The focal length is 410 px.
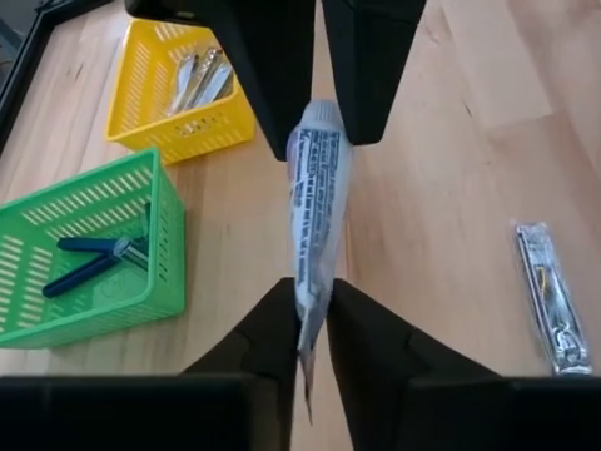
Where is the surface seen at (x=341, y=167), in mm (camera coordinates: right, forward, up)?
(11, 112, 16)

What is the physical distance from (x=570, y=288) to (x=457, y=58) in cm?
18.1

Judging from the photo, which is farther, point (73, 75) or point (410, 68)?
point (73, 75)

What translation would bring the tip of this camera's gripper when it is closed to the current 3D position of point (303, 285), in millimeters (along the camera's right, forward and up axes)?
(-3, -17, 7)

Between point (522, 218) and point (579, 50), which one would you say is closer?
point (522, 218)

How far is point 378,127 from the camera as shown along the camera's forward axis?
122mm

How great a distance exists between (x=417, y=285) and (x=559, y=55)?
185 millimetres

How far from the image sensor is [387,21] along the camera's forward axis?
113mm

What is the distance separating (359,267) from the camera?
0.248 metres

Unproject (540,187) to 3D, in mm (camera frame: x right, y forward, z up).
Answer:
(137, 239, 22)

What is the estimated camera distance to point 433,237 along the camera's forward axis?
24.4 centimetres

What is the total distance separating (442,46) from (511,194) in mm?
137

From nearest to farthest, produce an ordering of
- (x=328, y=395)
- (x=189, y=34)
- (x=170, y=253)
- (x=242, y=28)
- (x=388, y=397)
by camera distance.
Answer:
1. (x=388, y=397)
2. (x=242, y=28)
3. (x=328, y=395)
4. (x=170, y=253)
5. (x=189, y=34)

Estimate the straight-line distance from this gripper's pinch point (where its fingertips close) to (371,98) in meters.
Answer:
0.059

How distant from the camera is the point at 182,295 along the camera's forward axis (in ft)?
0.875

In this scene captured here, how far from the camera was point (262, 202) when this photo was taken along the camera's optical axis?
29.4cm

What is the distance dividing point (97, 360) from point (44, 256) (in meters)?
0.107

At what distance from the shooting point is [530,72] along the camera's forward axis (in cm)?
27.8

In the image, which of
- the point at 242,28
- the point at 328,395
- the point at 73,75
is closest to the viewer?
the point at 242,28

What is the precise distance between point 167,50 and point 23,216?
204 millimetres

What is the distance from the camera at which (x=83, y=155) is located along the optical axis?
0.391 meters

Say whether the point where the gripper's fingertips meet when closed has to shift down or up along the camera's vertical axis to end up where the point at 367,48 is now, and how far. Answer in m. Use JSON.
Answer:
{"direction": "up", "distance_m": 0.068}

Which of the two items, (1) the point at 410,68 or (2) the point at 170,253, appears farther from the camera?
(1) the point at 410,68

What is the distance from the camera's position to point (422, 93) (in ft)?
0.974

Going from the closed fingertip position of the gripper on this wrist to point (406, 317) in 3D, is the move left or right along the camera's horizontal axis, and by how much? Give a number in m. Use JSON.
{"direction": "right", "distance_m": 0.055}

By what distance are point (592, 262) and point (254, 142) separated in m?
0.233

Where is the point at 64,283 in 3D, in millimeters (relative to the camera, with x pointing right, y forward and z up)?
(-183, 301, -45)
